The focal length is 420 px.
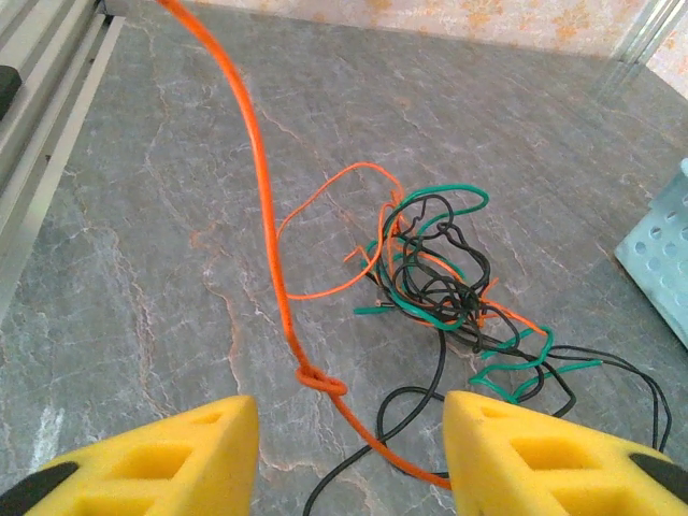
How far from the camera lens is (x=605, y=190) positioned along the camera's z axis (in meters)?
0.38

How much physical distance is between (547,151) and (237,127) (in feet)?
0.95

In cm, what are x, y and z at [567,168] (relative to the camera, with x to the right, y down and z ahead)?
(20.6, -8.1, 39.3)

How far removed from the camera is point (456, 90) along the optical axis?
1.489 feet

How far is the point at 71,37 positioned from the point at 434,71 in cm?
36.8

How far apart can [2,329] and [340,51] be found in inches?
15.83

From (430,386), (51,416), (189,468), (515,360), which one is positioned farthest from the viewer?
(515,360)

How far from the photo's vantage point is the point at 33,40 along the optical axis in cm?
36.9

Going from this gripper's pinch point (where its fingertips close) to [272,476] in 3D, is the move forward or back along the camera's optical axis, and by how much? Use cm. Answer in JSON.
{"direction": "forward", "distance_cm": 8.8}

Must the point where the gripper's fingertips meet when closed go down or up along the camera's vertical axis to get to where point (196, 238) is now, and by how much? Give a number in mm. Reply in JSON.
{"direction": "up", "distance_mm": 45}

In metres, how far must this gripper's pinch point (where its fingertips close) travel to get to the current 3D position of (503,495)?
0.04

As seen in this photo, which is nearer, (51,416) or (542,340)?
(51,416)

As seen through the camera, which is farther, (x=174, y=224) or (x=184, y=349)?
(x=174, y=224)

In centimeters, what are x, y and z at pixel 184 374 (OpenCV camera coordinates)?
(-8.0, 5.8, 20.3)

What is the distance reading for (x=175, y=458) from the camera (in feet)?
0.23

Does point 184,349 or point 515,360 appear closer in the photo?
point 184,349

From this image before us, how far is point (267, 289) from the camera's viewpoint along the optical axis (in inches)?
9.62

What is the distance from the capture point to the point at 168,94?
0.35 meters

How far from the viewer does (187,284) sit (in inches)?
9.31

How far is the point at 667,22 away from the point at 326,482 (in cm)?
74.1

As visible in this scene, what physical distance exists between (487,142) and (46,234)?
35.5cm

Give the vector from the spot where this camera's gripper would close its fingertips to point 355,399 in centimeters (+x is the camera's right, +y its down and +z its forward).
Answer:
(0.3, 3.8, 11.8)

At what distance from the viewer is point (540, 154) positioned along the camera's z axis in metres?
0.40

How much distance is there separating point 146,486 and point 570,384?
0.24 metres

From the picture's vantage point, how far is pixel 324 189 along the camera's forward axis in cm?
30.9

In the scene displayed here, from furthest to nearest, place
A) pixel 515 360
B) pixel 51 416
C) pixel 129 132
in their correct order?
pixel 129 132 → pixel 515 360 → pixel 51 416

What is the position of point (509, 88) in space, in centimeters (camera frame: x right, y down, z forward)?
(18.6, -19.2, 48.2)
